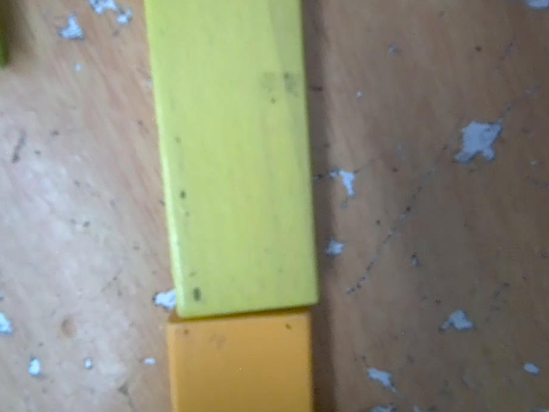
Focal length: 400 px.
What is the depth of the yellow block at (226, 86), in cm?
7.4
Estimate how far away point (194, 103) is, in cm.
7.5
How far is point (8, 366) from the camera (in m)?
0.09
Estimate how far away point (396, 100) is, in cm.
9.1
